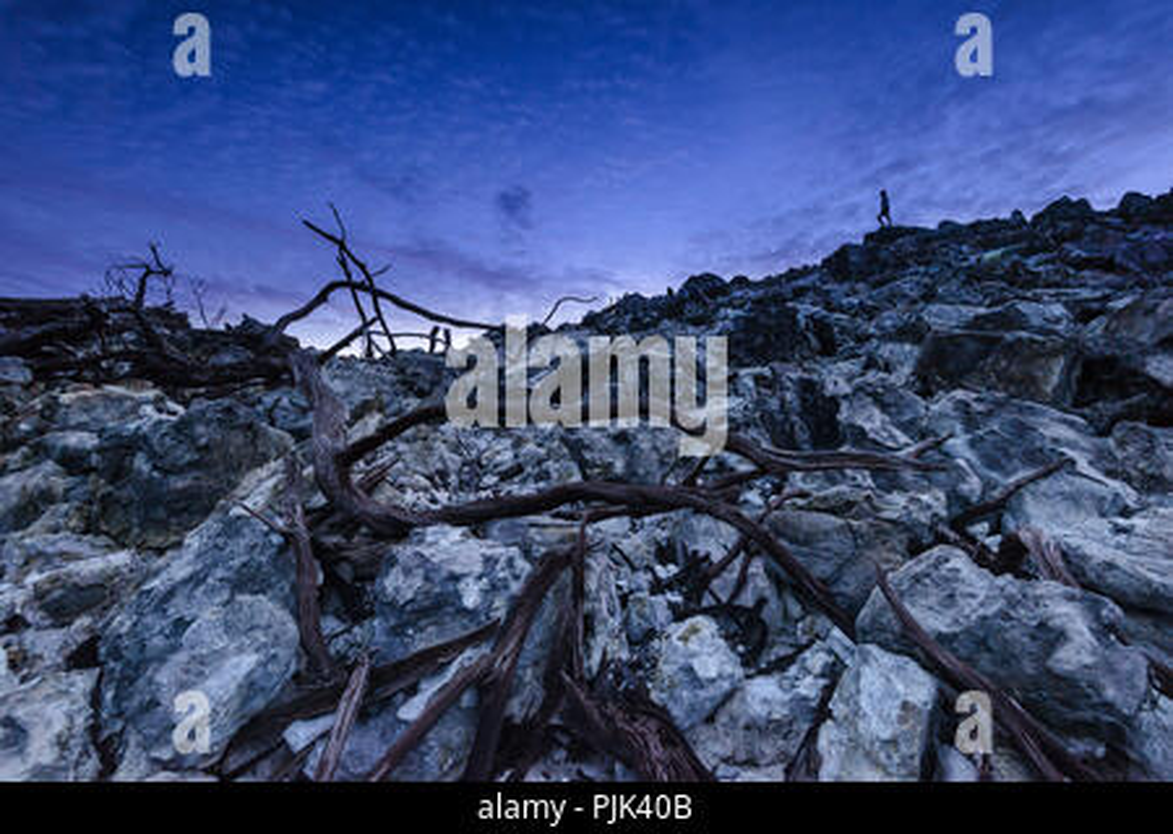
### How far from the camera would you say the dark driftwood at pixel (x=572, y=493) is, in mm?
1413 mm

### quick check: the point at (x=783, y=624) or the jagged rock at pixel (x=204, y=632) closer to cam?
the jagged rock at pixel (x=204, y=632)

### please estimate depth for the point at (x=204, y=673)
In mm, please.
1098 mm

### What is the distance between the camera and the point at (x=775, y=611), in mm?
1365 mm

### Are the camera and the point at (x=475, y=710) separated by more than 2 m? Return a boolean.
false

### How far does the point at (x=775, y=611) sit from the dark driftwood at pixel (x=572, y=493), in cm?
61.0 cm

